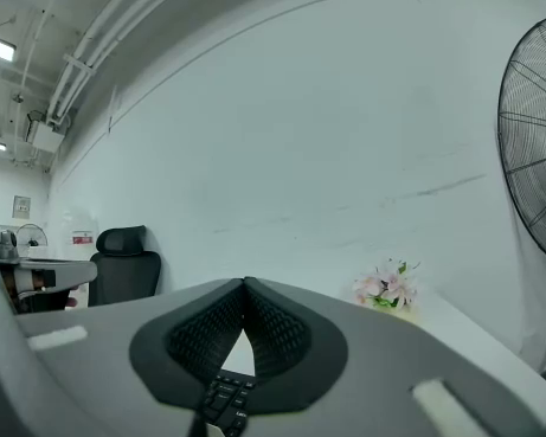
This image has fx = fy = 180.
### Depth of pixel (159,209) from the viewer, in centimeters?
80.3 centimeters

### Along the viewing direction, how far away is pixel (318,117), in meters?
0.582 meters

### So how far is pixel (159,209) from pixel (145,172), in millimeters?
280 millimeters

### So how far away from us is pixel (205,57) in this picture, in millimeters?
759 millimeters

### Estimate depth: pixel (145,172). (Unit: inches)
33.8 inches

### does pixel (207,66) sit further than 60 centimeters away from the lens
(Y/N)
Y

